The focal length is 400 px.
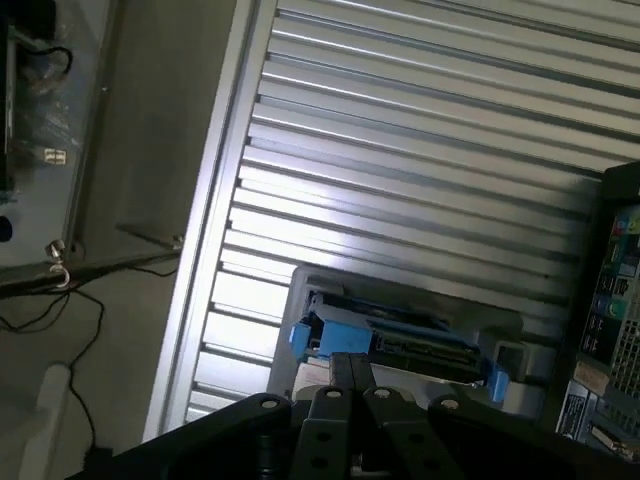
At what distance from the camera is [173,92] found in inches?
46.32

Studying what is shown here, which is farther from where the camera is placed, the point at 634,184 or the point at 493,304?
the point at 493,304

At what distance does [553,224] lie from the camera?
0.357 meters

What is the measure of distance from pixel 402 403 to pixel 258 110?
31.8 cm

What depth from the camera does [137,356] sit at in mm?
1218

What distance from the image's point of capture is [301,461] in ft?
0.248

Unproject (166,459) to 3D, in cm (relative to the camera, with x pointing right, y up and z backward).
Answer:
(-3.1, -4.3, -7.8)

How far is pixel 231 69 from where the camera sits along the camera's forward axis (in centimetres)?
35.9

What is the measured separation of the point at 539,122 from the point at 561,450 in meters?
0.346

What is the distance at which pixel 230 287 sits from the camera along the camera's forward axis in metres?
0.369

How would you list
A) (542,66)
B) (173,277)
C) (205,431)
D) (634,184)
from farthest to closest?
(173,277), (542,66), (634,184), (205,431)

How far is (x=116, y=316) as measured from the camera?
47.96 inches

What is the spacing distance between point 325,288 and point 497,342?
0.148 m

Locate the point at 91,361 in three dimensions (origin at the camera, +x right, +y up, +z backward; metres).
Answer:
(-0.717, -0.369, -1.227)

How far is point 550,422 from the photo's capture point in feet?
1.137

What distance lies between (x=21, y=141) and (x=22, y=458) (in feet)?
3.135

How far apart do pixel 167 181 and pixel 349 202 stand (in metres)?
0.968

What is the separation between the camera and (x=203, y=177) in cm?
36.5

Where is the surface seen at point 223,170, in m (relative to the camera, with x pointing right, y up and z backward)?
(-0.089, 0.069, -0.366)

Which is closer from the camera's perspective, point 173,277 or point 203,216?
point 203,216

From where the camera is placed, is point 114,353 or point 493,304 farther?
point 114,353

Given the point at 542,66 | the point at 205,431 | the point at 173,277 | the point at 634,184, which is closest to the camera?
the point at 205,431

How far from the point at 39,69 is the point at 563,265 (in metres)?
1.273
